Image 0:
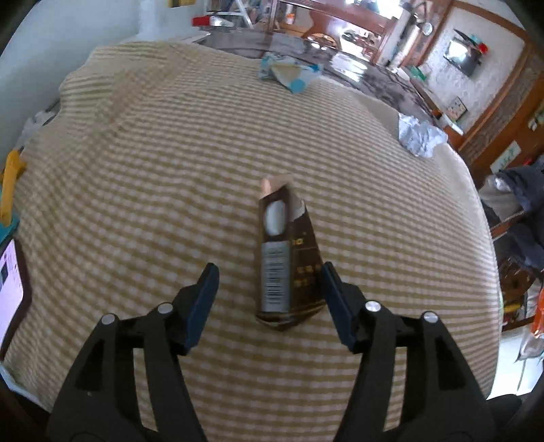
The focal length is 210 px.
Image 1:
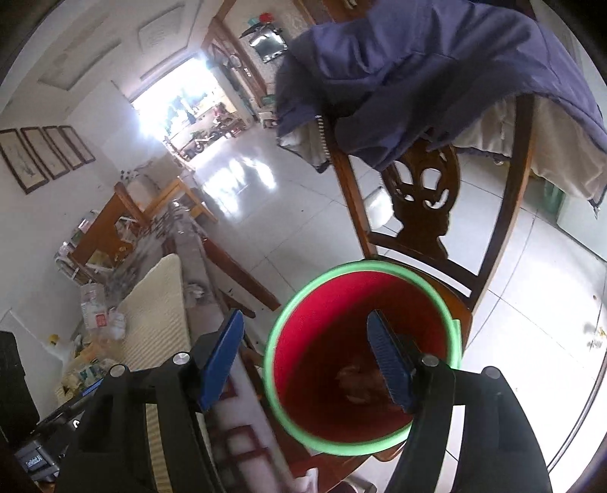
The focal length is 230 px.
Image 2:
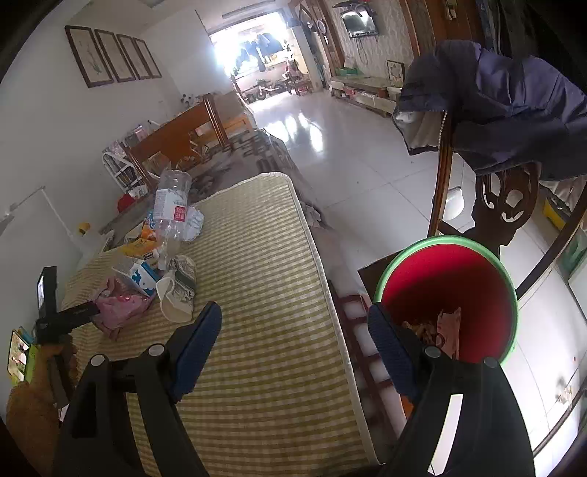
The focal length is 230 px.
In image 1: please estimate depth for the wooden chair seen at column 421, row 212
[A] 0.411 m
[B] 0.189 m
[A] 0.411 m
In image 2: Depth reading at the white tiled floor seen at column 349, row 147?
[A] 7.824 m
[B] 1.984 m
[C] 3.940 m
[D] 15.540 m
[B] 1.984 m
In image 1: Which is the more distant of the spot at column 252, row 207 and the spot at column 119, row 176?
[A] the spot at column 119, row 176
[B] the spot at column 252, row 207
[A] the spot at column 119, row 176
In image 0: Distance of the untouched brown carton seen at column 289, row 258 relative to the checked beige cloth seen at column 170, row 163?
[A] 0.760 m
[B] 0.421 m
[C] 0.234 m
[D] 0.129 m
[D] 0.129 m
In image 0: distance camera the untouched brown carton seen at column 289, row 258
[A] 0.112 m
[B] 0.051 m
[A] 0.112 m
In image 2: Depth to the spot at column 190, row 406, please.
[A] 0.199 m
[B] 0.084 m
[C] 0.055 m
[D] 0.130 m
[A] 0.199 m
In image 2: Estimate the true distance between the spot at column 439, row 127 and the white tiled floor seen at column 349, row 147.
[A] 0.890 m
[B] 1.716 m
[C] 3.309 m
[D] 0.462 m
[B] 1.716 m
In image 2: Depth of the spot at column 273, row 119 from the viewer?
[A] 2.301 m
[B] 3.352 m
[B] 3.352 m
